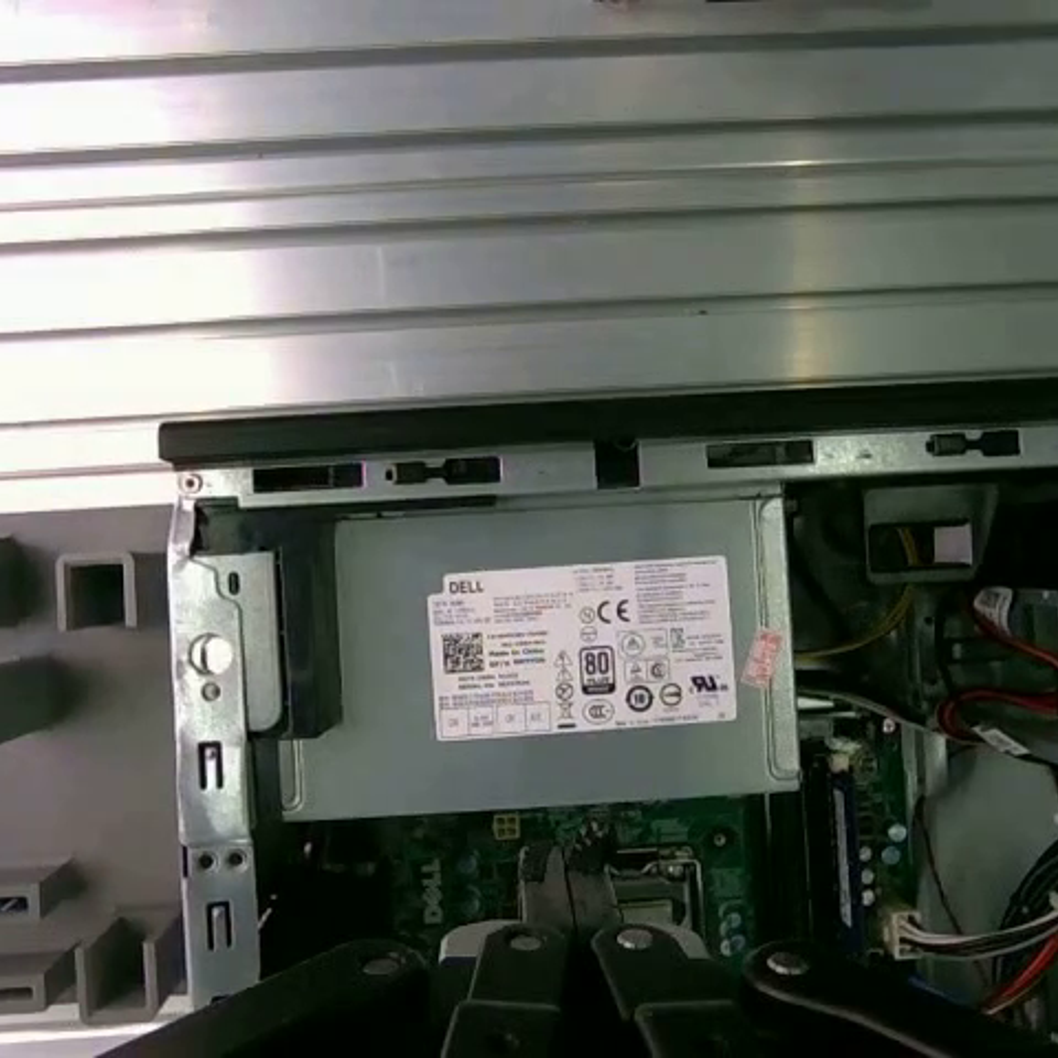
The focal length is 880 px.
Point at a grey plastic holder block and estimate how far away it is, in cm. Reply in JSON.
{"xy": [14, 981], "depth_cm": 34.4}
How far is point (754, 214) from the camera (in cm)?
39.1
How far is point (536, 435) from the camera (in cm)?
21.4
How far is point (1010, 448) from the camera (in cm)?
21.9
